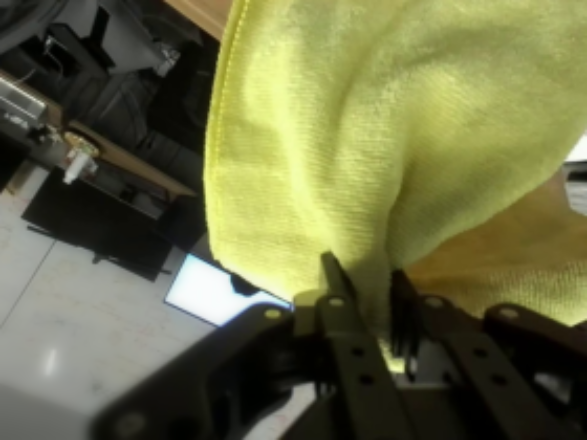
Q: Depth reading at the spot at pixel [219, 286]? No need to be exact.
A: 10 ft.
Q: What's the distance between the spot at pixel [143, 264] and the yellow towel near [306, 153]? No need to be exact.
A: 9 ft.
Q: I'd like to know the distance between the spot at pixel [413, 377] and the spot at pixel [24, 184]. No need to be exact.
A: 10 ft.
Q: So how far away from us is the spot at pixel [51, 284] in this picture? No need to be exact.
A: 9 ft.
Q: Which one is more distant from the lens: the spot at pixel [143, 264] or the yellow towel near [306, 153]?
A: The spot at pixel [143, 264].
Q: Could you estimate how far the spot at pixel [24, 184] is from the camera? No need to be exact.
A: 9 ft.
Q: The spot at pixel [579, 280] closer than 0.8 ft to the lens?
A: Yes.
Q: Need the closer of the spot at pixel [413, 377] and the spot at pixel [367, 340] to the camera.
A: The spot at pixel [367, 340].
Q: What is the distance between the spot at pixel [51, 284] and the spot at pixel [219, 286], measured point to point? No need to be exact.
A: 4 ft.
